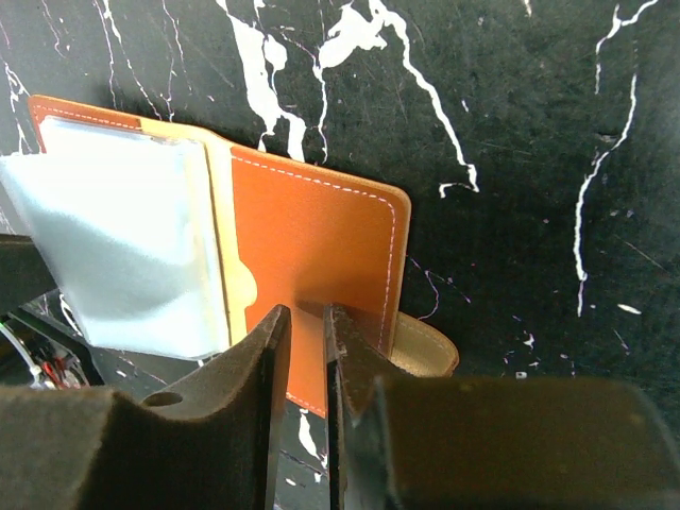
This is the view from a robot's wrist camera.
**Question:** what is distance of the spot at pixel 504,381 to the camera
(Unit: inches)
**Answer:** 1.4 inches.

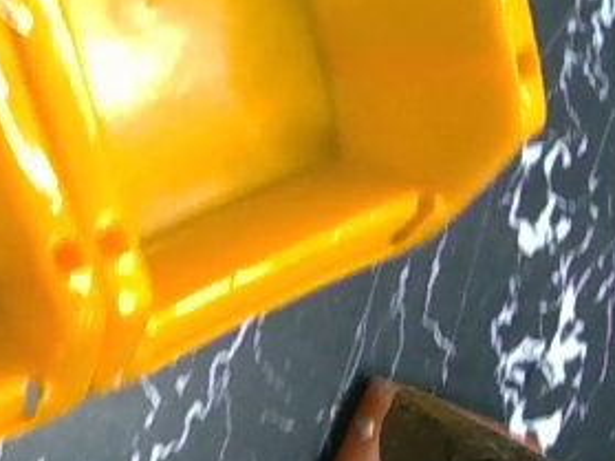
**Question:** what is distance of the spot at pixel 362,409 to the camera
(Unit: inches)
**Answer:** 13.3 inches.

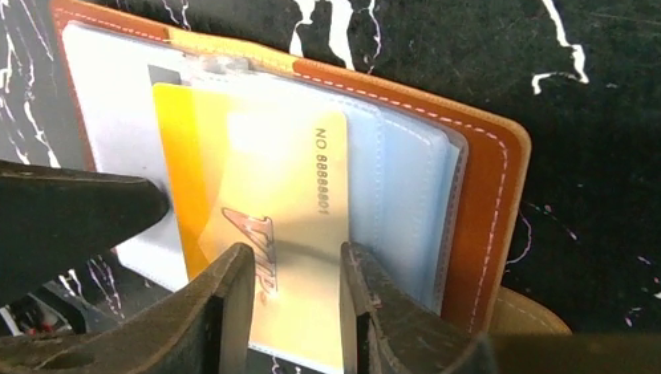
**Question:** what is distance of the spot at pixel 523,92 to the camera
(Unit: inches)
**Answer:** 4.3 inches.

